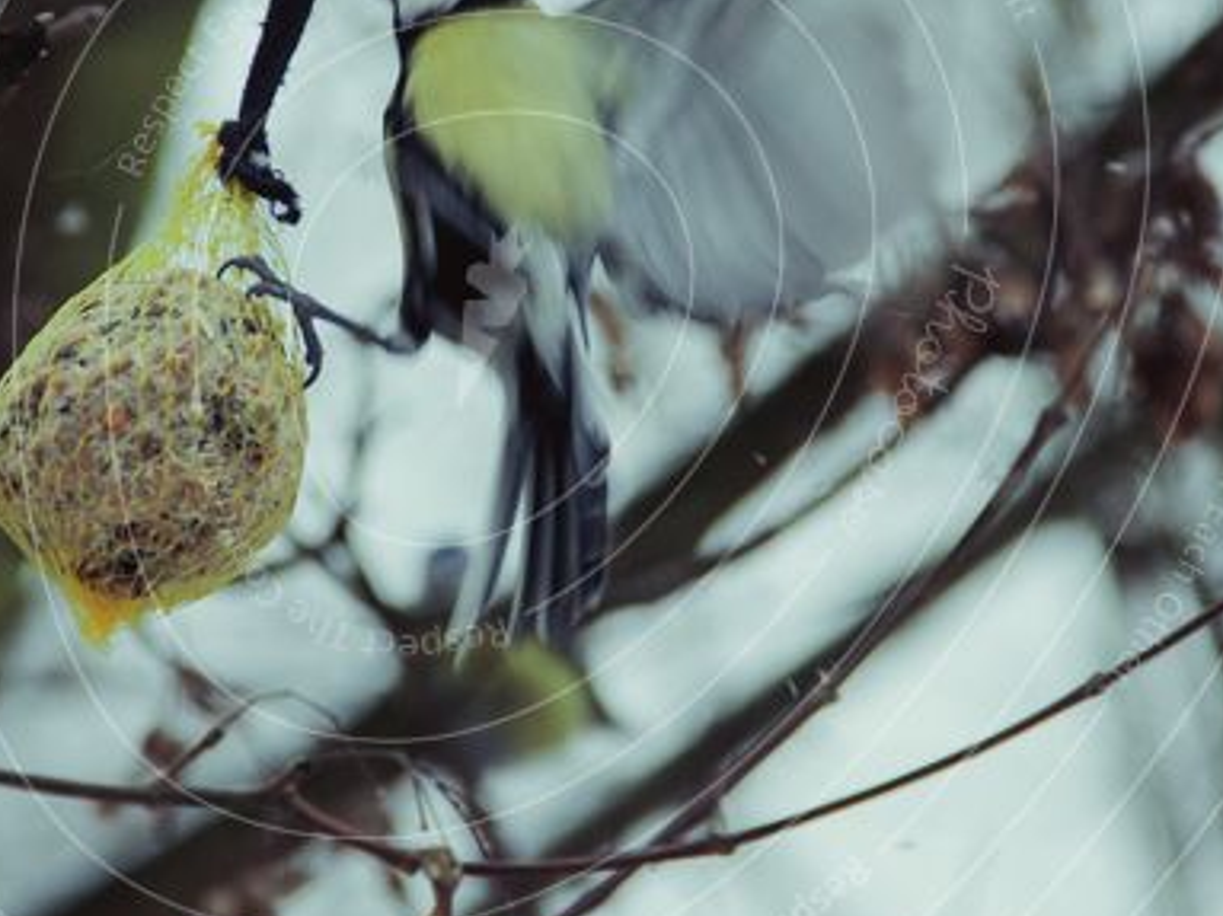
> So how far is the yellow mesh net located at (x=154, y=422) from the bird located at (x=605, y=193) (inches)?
Around 4.4 inches.
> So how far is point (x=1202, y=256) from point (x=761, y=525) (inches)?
Around 4.2 inches.
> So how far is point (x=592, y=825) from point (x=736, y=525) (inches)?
Around 2.7 inches.
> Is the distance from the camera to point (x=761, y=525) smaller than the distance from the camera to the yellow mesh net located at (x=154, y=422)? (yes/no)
No.
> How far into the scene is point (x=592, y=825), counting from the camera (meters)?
Around 0.642 meters.
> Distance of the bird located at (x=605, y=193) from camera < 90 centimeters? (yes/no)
Yes.
